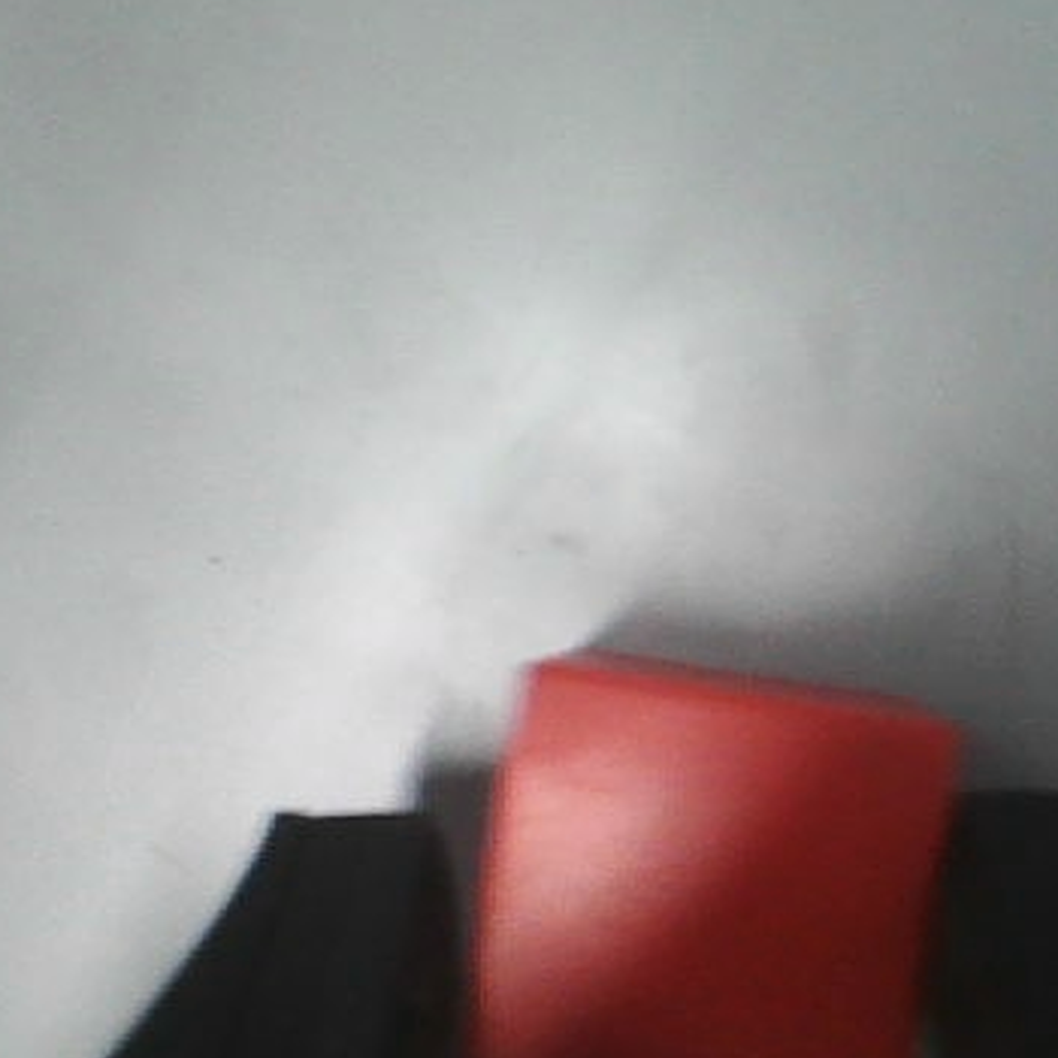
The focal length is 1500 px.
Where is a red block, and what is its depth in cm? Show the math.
Location: (717, 844)
Endpoints: (485, 882), (922, 945)
Span in the image = sqrt((922 - 485)**2 + (945 - 882)**2) = 442 px
Physical span ~ 3.2 cm
Depth = focal length * physical span / span in the image = 1500 * 3.2 / 442 = 10.9 cm
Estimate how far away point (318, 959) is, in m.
0.092
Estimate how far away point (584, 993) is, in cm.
11.0
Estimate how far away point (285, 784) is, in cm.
15.3
